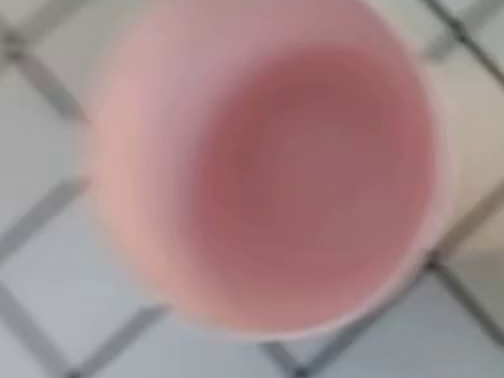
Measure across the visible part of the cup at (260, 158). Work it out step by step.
Real span ≈ 7.5 cm
Opposite edges: (130, 260), (405, 46)
Span in the image = √((405 − 130)² + (260 − 46)²) = 348 px
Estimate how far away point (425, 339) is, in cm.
33.4
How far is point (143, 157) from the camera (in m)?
0.276
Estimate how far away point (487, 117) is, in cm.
34.3
